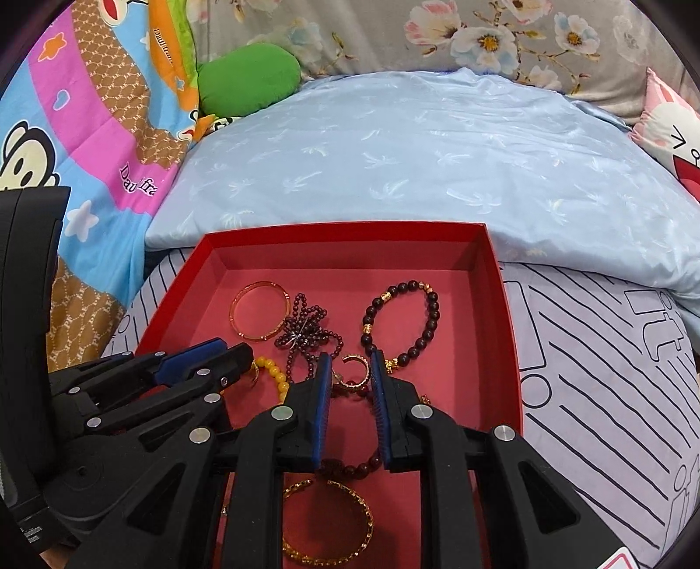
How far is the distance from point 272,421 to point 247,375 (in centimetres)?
11.9

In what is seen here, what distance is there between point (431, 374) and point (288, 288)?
0.14 metres

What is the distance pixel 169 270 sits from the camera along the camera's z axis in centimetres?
28.1

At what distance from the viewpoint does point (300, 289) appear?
223mm

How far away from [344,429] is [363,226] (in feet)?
0.45

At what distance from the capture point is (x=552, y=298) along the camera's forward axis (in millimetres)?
175

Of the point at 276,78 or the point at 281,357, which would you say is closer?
the point at 281,357

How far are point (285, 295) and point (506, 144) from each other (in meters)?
0.34

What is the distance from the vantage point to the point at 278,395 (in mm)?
168

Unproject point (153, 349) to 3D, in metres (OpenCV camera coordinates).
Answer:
(-0.153, 0.043, 0.166)

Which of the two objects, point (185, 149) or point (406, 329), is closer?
point (406, 329)

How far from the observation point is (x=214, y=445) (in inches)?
2.52

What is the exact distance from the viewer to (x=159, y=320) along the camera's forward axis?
17.4 centimetres

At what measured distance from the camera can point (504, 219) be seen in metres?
0.19

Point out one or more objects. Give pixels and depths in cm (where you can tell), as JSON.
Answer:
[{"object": "gold bangle", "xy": [260, 310]}, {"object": "red tray", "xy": [493, 314], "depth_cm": 14.7}, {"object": "gold ring", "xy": [352, 372]}, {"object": "tangled dark bead strand", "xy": [306, 333]}, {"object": "striped lilac sheet", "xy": [613, 372]}]

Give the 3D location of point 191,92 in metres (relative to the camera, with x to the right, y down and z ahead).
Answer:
(-0.453, -0.573, 0.505)

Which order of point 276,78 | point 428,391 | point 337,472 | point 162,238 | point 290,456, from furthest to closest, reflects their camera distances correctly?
point 276,78
point 162,238
point 428,391
point 337,472
point 290,456

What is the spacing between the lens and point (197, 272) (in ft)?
0.71
